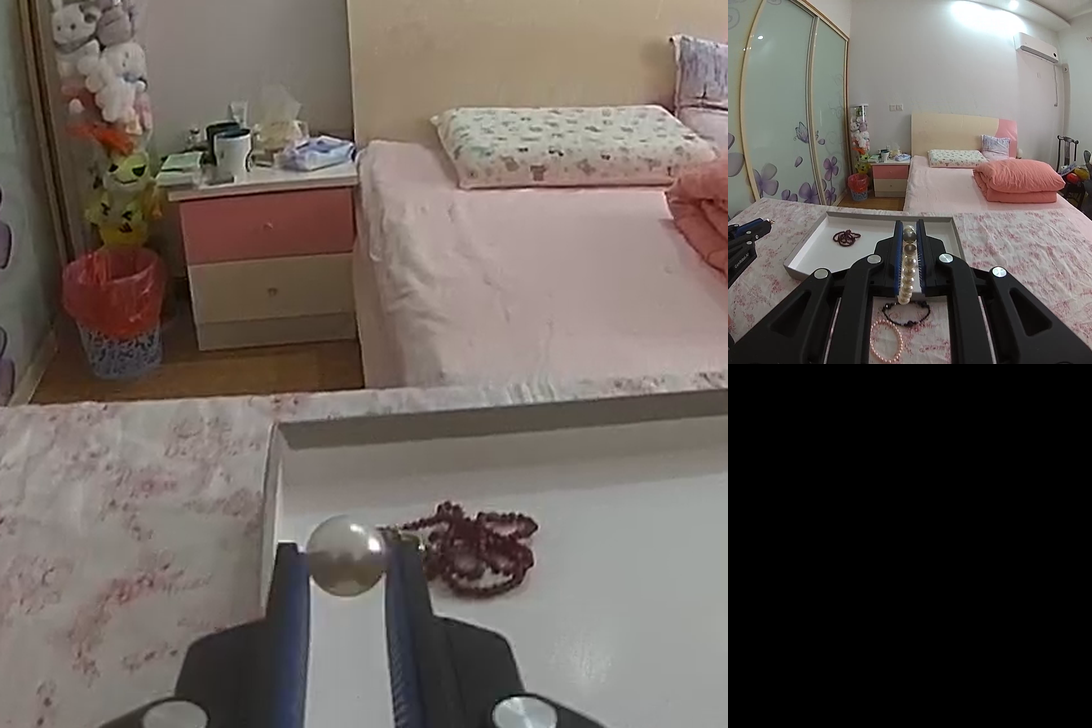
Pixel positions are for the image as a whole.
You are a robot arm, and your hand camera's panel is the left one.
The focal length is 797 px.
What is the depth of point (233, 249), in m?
1.983
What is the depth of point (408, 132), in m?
2.141
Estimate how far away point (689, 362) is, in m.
1.077
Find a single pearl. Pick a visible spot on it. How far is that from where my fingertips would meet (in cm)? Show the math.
Where the fingertips would meet: pixel (346, 581), depth: about 13.1 cm
Single pearl: pixel (348, 557), depth: about 12.9 cm
Ahead = object depth - fingertip depth = 12.9 - 13.1 = -0.2 cm
Right of the fingertips: about 0.0 cm
Down from the fingertips: about -0.4 cm
Distance = sqrt(ahead^2 + right^2 + down^2) = sqrt((-0.2)^2 + 0.0^2 + (-0.4)^2) = 0.4 cm
